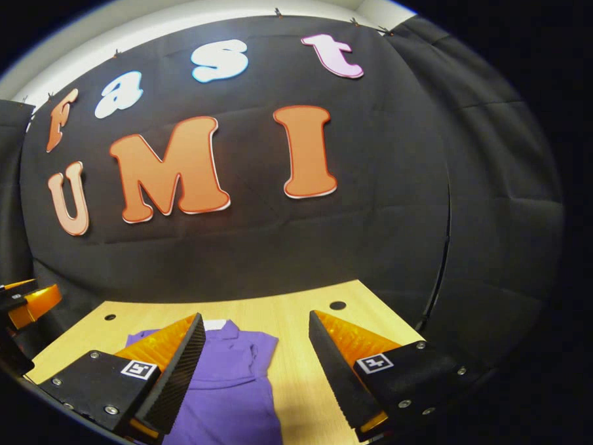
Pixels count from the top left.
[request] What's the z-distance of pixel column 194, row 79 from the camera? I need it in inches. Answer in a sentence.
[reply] Looking through the camera, pixel column 194, row 79 is about 17.1 in away.
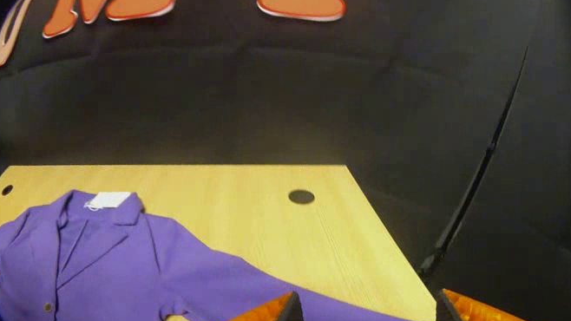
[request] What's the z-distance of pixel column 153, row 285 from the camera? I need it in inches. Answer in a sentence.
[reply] Looking through the camera, pixel column 153, row 285 is about 12.1 in away.
